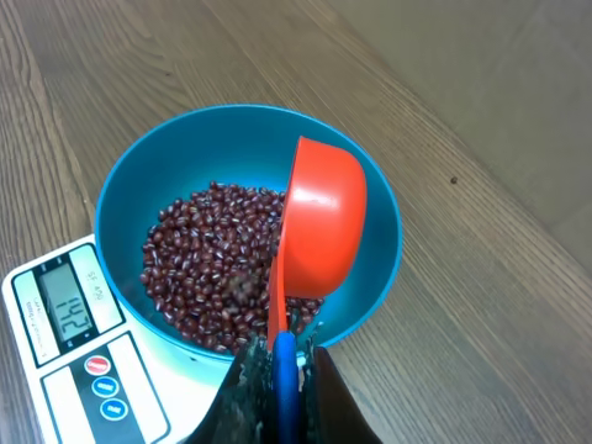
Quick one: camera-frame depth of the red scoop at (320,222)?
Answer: 13.4cm
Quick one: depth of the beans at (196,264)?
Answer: 25.0cm
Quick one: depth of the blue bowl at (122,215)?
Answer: 23.1cm
